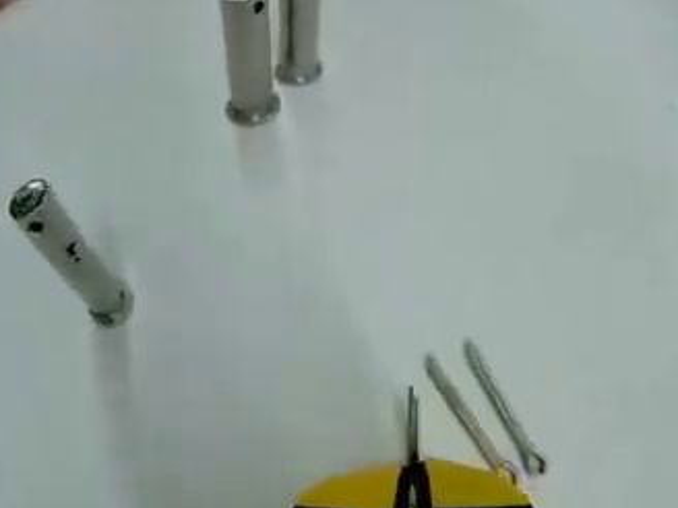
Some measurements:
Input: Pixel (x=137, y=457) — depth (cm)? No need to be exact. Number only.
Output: 12
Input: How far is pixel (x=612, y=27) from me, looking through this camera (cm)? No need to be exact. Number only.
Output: 30
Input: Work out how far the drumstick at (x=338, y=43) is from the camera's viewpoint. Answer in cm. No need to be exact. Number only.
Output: not found
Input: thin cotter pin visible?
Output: yes
